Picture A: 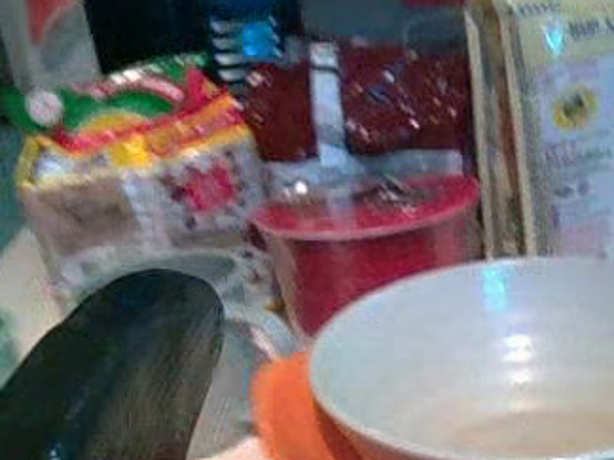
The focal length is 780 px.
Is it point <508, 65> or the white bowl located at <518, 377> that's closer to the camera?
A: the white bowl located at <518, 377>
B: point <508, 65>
A: the white bowl located at <518, 377>
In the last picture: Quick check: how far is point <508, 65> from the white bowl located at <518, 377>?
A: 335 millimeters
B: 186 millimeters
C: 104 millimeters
B: 186 millimeters
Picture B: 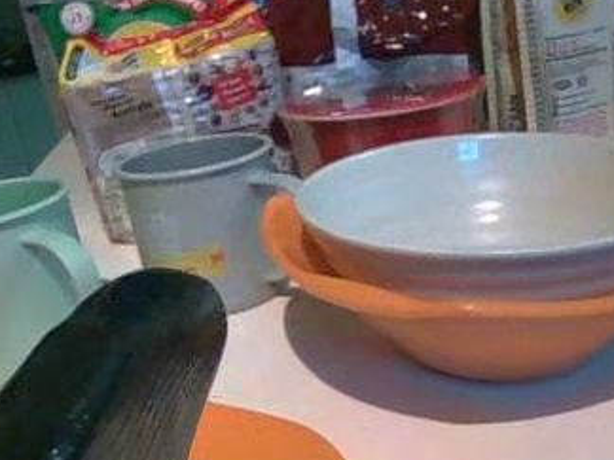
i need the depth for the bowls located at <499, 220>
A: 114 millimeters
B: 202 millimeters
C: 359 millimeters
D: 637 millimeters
C: 359 millimeters
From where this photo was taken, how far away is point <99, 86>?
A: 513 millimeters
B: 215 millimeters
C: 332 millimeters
A: 513 millimeters
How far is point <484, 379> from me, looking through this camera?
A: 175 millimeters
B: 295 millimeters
B: 295 millimeters
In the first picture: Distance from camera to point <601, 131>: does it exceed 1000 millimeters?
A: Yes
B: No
B: No
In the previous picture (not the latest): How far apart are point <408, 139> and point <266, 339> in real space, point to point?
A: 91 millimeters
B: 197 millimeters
B: 197 millimeters
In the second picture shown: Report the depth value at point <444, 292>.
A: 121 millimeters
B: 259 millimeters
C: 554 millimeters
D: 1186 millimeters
B: 259 millimeters
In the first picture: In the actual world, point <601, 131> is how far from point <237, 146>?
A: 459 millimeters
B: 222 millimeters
B: 222 millimeters
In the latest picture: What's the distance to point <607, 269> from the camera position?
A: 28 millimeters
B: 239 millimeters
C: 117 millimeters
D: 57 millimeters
B: 239 millimeters
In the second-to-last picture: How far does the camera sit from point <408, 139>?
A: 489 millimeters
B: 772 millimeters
A: 489 millimeters
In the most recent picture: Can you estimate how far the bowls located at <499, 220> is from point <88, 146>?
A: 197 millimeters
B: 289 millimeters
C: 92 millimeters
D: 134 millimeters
B: 289 millimeters
